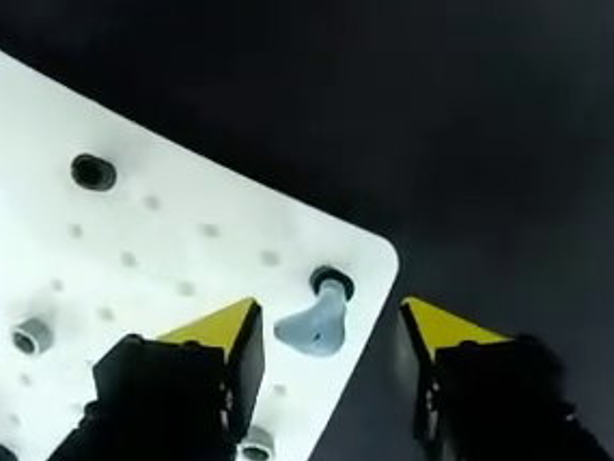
Is the spot at (608,347) nearer the camera than the earbud seen at (313,324) is? Write 1 for yes and 0 for no.
0
depth from camera for the spot at (188,188)
Report lengths in inches.
about 5.5 inches
Find out if the spot at (464,212) is farther than 3 inches from the camera
Write 1 for yes and 0 for no.
1
Compute the depth of the spot at (287,418) in camera coordinates. Report lengths in inches.
about 5.8 inches
Would the spot at (225,132) be more than 10 inches from the camera in this shot? Write 1 for yes and 0 for no.
0
